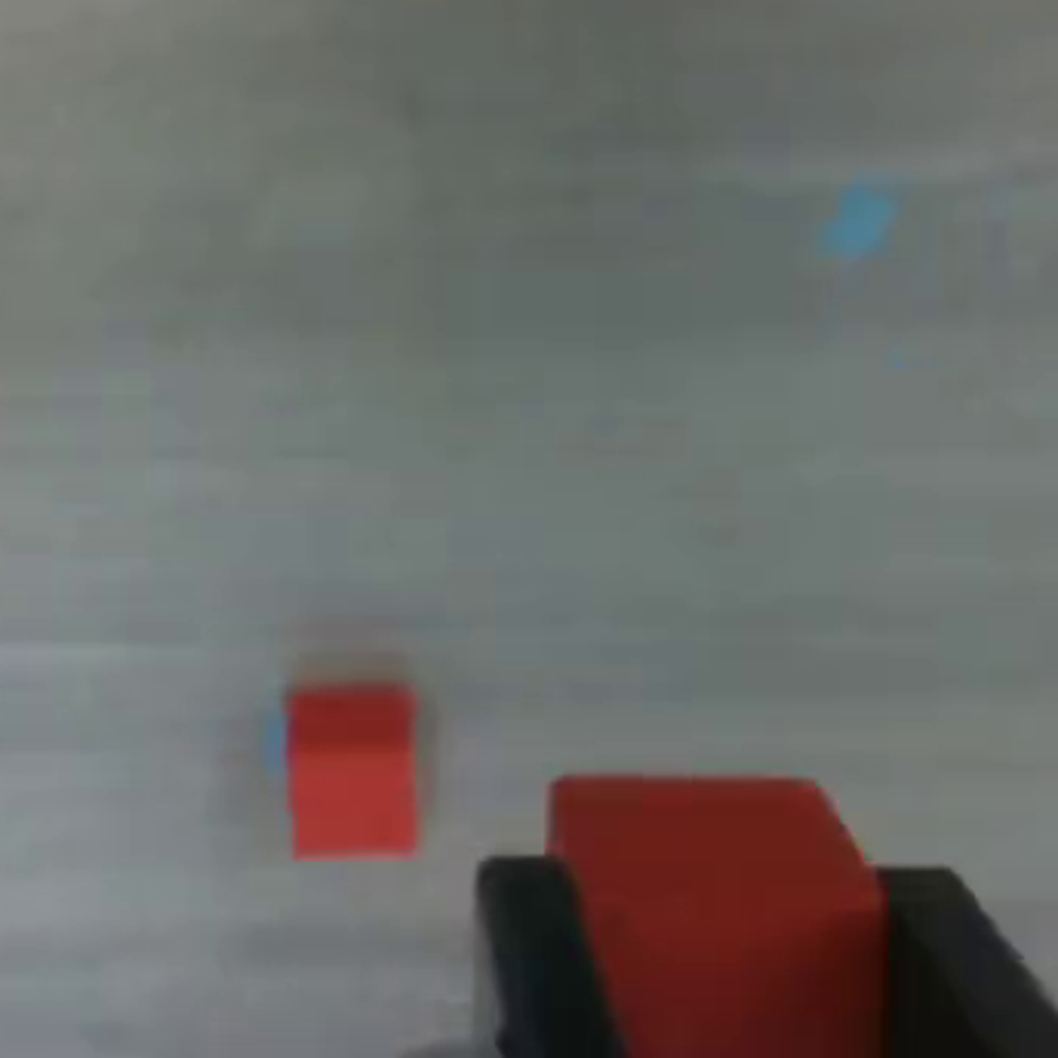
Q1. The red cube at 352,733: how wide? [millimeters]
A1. Approx. 25 mm.

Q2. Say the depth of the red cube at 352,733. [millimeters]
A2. Approx. 384 mm.

